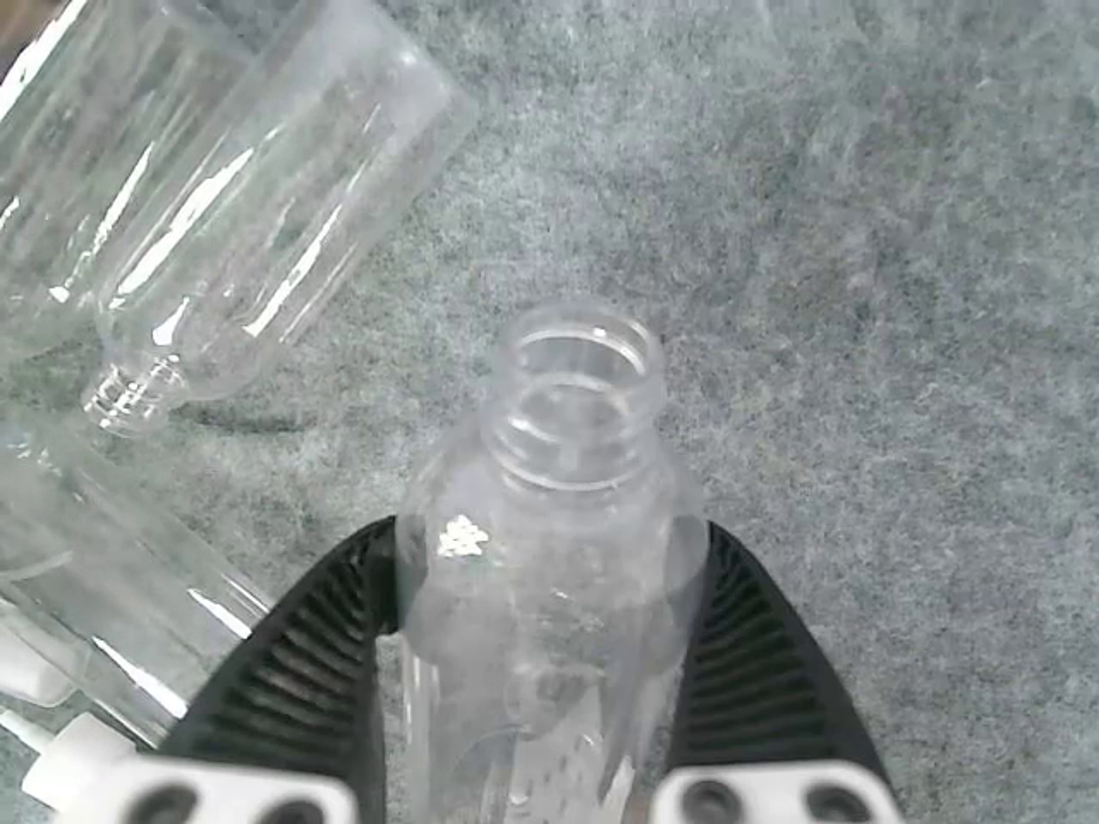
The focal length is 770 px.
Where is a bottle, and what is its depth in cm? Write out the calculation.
Position in the image: (349, 119)
Edges: (100, 425), (408, 40)
Size in the image = √((408 − 100)² + (425 − 40)²) = 493 px
True size ≈ 12.6 cm
Distance from the camera = focal length × true size / size in the image = 770 × 12.6 / 493 = 19.7 cm
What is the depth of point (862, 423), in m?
0.196
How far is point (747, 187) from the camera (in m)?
0.191
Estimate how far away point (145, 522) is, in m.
0.206
